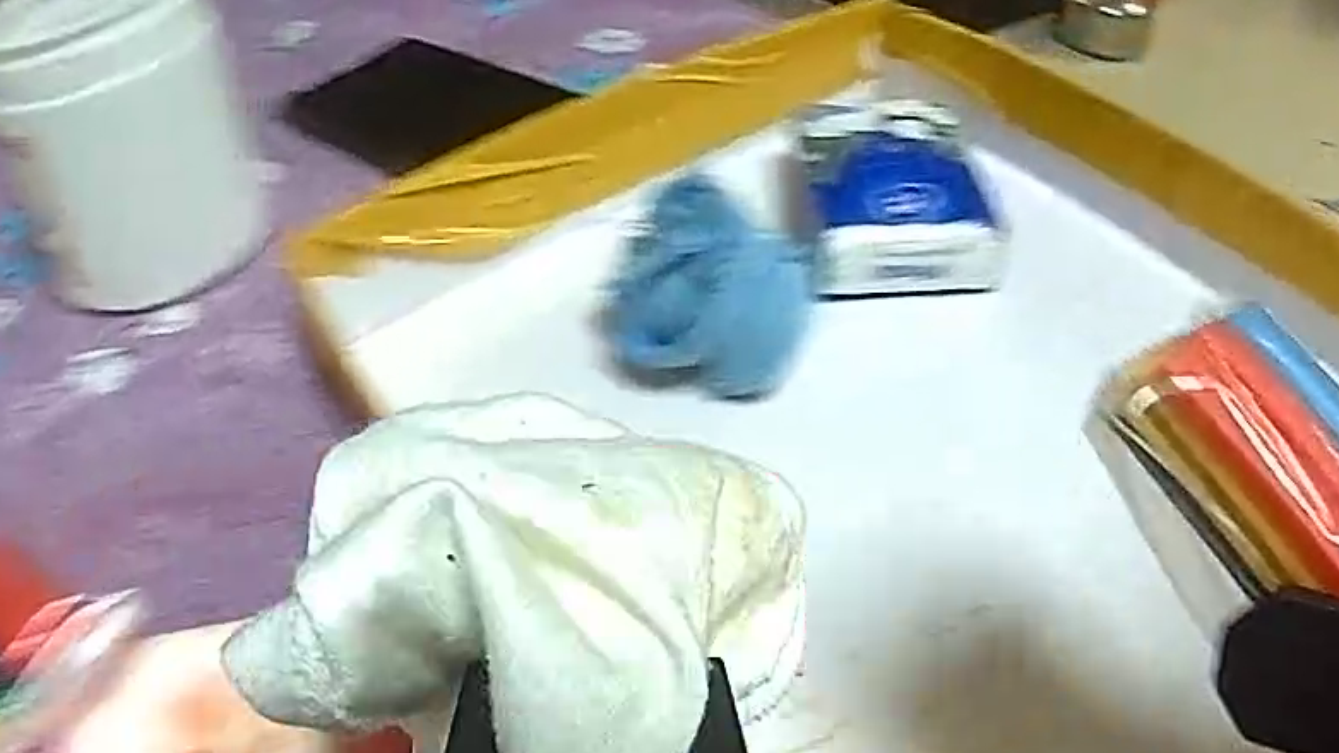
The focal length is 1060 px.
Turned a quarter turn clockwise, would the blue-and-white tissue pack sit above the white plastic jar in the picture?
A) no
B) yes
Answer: A
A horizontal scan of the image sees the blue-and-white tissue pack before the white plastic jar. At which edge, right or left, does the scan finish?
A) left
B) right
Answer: A
